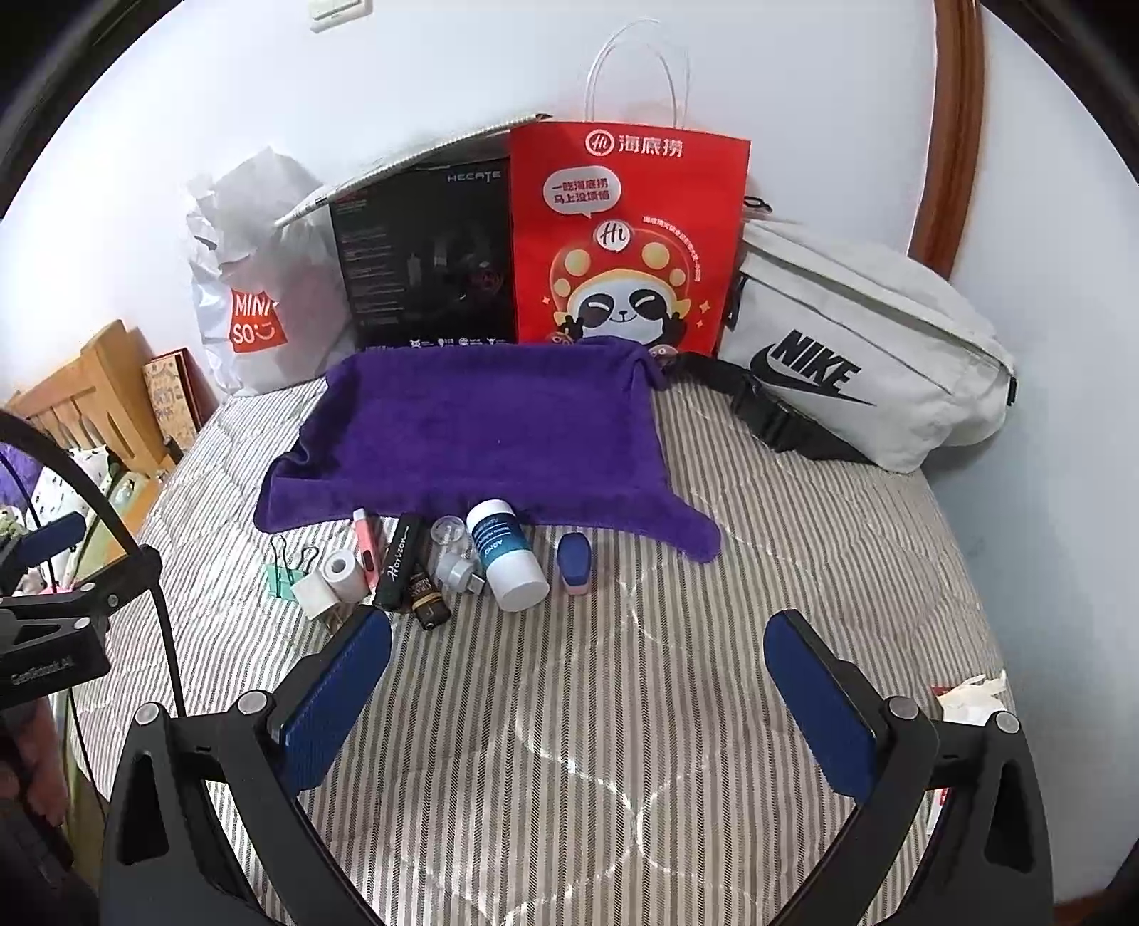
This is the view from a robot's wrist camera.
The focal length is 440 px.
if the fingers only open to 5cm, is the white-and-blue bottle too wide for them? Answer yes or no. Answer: No
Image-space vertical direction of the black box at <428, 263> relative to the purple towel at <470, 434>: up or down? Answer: Up
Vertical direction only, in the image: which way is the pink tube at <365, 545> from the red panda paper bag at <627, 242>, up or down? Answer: Down
